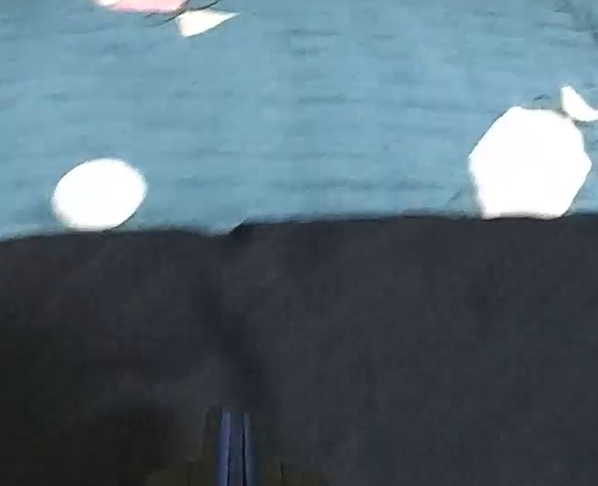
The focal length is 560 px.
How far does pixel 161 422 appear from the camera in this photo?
0.211 m

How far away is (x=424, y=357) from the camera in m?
0.241

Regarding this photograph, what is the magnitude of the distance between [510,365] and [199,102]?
0.210 meters

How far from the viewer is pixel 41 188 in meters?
0.264

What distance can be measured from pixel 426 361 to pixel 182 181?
0.476 ft

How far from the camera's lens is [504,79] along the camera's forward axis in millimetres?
334

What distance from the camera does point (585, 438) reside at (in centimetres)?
23.2

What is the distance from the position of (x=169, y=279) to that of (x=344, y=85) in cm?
15.4

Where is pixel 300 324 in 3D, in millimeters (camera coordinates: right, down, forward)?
(1, 35, 241)

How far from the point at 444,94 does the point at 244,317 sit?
7.25 inches

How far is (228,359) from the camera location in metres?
0.230

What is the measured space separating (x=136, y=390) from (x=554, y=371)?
19.2 cm

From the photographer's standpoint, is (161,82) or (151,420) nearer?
(151,420)

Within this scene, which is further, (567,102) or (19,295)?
(567,102)

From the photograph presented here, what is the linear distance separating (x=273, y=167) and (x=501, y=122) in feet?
0.470

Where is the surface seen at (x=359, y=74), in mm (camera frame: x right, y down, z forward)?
(37, -99, 319)

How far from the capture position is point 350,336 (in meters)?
0.241

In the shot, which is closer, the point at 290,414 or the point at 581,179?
the point at 290,414

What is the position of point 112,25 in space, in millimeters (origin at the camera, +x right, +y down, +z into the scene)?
(-113, -139, 318)

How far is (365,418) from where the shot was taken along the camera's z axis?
0.227 m

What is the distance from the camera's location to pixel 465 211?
285mm
